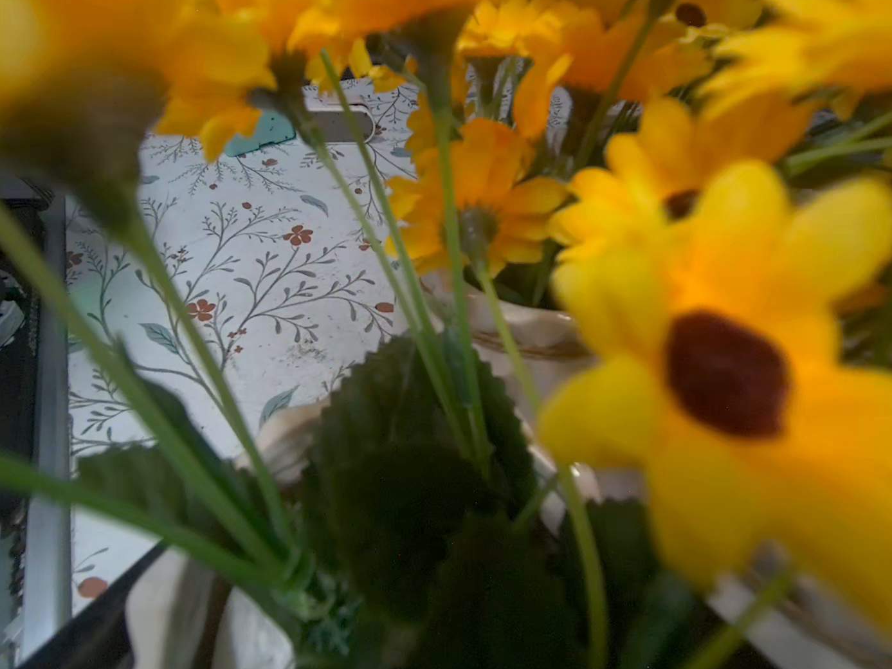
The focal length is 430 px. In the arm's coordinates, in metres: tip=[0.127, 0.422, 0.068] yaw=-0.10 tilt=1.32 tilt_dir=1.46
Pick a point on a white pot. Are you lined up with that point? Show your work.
White pot: pixel (245, 650)
Where the gripper would land, going straight down: (398, 652)
Offset right in the image ≈ -0.028 m
Offset up in the image ≈ -0.018 m
Image right, in the arm's axes = (cos(yaw), sin(yaw)) = (cos(-0.10), sin(-0.10)) = (0.995, -0.100)
Image up, in the arm's axes = (-sin(yaw), cos(yaw)) = (0.100, 0.995)
Move = offset right × image right + offset up × image up = -0.028 × (0.995, -0.100) + (-0.018) × (0.100, 0.995) = (-0.030, -0.015) m
Goal = tip + move = (0.127, 0.422) + (-0.030, -0.015) = (0.097, 0.407) m
Distance to move = √((-0.030)² + (-0.015)²) = 0.034 m
Lined up (within 0.02 m)? 0.034 ≥ 0.02, so no
